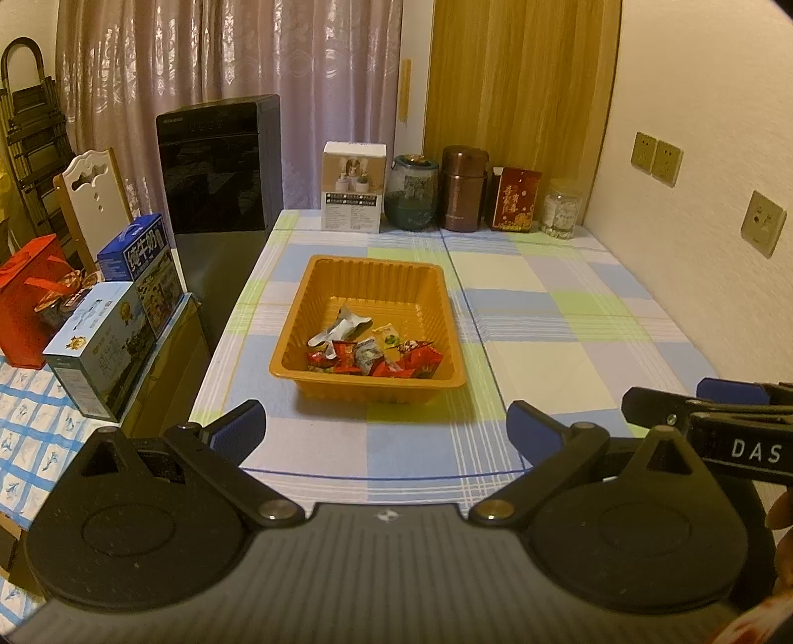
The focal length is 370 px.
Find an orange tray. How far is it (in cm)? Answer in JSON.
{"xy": [403, 294], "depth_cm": 61.2}
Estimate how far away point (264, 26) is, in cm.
122.9
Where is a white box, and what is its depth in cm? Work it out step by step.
Location: (351, 202)
Edge pixels: (321, 185), (383, 188)
Size in pixels = √((383 − 321)² + (188 − 185)²) = 62 px
True size ≈ 13.2 cm
Distance from the camera = focal length × true size / size in pixels = 370 × 13.2 / 62 = 78.8 cm
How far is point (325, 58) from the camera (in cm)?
135.1
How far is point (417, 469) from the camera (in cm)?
37.2
